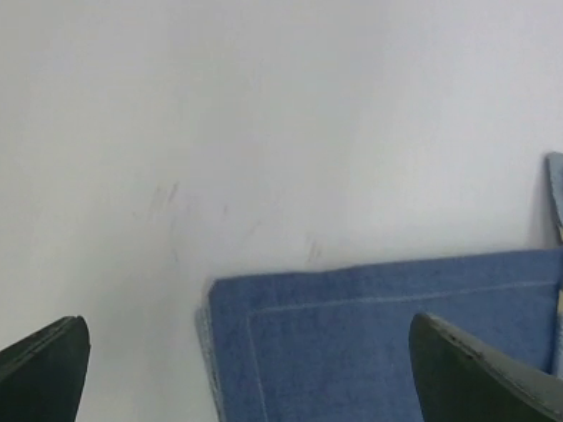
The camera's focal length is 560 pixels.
Using depth, how far is the point at (490, 279) from the point at (476, 6)? Tell me briefly.
=> Best guess: 0.200 metres.
distance from camera to the point at (545, 136)? Answer in a sentence.
=> It's about 0.372 metres away.
Given 0.8 metres, is the point at (490, 279) nearer the camera than that? Return a boolean.
=> true
Please tell me the depth of the point at (62, 59) as seen from the camera. Answer in a sentence.
=> Its depth is about 0.342 metres.
What's the distance from my viewpoint to the point at (116, 412)? Answer in a sentence.
=> The point at (116, 412) sits about 0.263 metres away.
I'd like the distance from the camera to the point at (517, 153). Answer in a sentence.
=> It's roughly 0.363 metres from the lens.
Depth to the point at (490, 236), please. Answer in a sentence.
=> It's 0.336 metres away.
